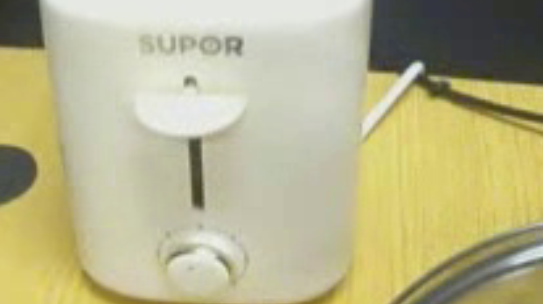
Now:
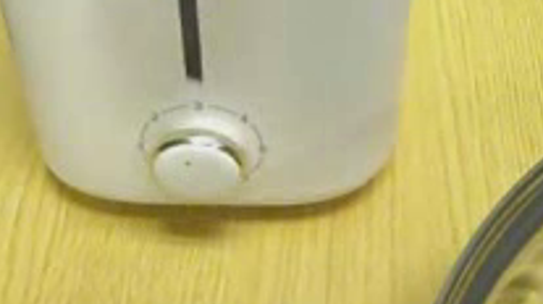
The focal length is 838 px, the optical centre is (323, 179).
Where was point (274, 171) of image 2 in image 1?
[255, 279]
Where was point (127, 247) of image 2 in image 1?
out of view
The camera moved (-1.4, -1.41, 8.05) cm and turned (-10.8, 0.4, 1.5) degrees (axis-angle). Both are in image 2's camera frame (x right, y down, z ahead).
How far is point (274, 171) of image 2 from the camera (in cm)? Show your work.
Same point in image 1: (255, 279)
Lens distortion: too large to triangulate
Estimated depth ~ 23.6 cm
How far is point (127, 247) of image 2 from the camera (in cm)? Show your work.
Same point in image 1: out of view, so can't triangulate
Estimated depth ~ 24.5 cm
